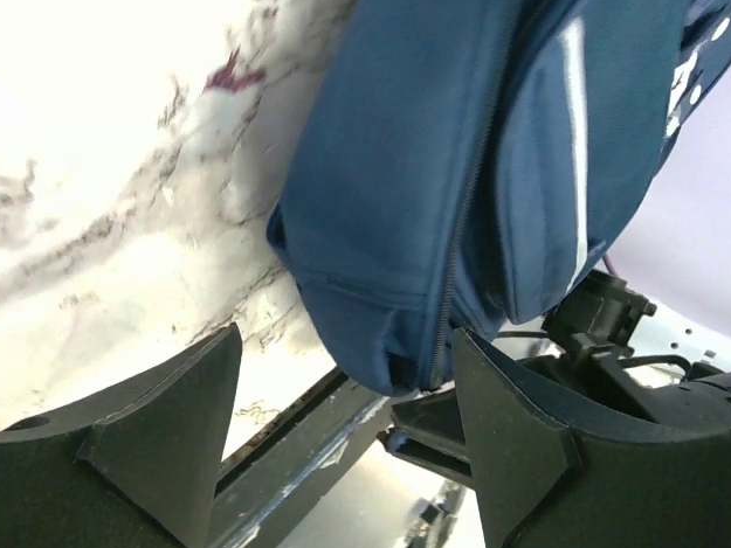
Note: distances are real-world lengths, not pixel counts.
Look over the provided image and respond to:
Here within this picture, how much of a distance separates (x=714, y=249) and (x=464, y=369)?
728mm

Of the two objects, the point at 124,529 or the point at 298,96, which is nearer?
the point at 124,529

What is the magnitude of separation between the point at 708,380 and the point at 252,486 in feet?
0.923

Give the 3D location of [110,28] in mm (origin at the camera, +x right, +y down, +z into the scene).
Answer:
(-76, -73, 136)

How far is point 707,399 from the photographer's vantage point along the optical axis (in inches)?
8.25

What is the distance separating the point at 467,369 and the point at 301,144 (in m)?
0.104

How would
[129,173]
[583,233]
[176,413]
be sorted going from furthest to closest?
[583,233] → [129,173] → [176,413]

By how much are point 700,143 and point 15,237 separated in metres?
0.749

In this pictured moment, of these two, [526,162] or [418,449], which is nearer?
[526,162]

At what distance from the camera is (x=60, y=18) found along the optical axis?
0.126m

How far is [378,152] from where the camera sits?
16.1 cm

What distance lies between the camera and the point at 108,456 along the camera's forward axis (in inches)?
2.84

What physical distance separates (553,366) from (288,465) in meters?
0.217

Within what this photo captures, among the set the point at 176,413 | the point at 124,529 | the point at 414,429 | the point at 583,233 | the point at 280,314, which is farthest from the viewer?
the point at 280,314

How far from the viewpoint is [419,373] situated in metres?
0.195

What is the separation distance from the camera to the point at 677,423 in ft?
0.615

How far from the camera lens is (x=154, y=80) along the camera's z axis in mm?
152

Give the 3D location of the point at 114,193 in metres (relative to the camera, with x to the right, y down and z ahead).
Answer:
(-0.087, -0.028, 0.157)

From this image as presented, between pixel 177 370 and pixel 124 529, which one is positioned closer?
pixel 124 529

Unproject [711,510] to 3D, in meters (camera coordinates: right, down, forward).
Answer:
(0.033, 0.022, 0.042)

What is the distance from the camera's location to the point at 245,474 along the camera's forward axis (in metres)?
0.301

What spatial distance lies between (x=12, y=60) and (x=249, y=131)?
0.083m

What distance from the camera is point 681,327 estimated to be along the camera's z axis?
42.5cm
